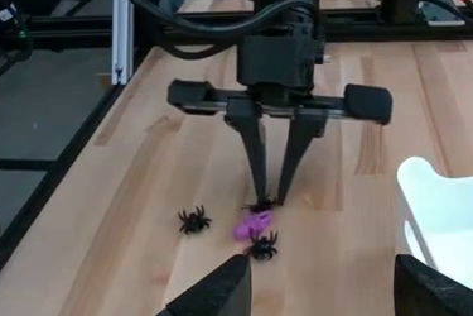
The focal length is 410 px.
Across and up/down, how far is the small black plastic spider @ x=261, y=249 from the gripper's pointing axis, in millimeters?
You'd move 35 mm to the left and 88 mm down.
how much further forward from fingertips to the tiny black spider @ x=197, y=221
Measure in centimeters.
About 22.6 cm, forward only.
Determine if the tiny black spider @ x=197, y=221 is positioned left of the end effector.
Yep
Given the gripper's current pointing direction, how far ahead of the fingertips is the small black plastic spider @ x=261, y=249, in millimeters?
Close to 196 mm.
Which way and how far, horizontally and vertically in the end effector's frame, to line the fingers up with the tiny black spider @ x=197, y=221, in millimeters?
The alignment correction needed for the tiny black spider @ x=197, y=221 in the end effector's frame is 91 mm to the left and 77 mm down.
